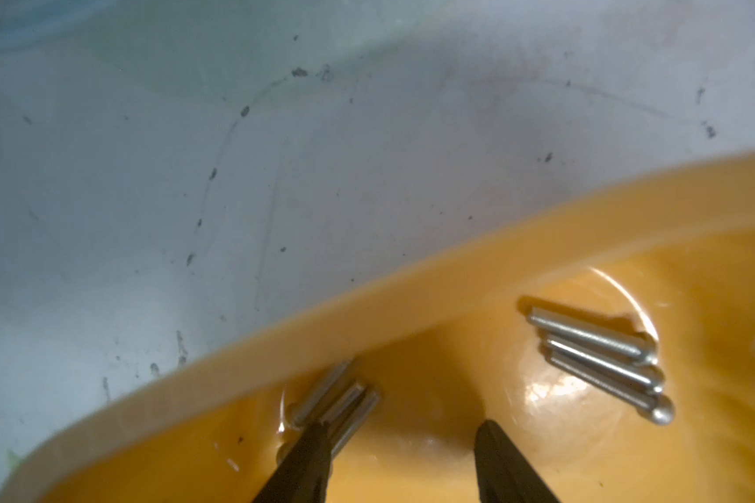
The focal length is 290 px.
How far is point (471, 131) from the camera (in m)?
0.09
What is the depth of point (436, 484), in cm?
10.7
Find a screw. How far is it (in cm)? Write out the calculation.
Location: (638, 346)
Edge pixels: (530, 322), (656, 352)
Apparent size = √((656 − 530)² + (352 − 322)²) = 130 px
Actual size ≈ 3.7 cm
Distance from the camera = focal length × actual size ÷ apparent size = 290 × 3.7 ÷ 130 = 8.3 cm
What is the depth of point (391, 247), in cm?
9.4
